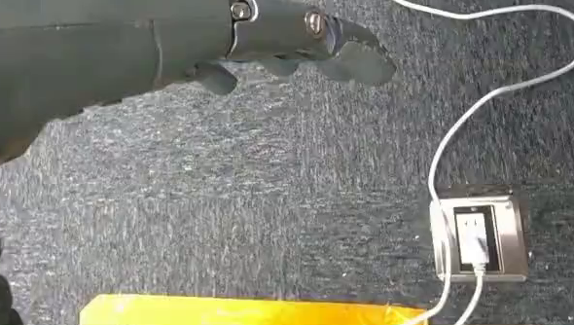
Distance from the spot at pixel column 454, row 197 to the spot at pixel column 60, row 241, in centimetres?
55.4 centimetres

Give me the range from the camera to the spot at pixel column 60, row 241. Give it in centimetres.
61.9 centimetres

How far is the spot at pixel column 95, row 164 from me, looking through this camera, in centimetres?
62.1 centimetres

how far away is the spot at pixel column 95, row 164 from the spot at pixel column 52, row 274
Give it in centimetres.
17.6 centimetres

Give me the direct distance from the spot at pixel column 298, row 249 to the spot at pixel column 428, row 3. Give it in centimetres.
33.9 centimetres

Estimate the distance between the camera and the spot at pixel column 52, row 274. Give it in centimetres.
61.5 centimetres

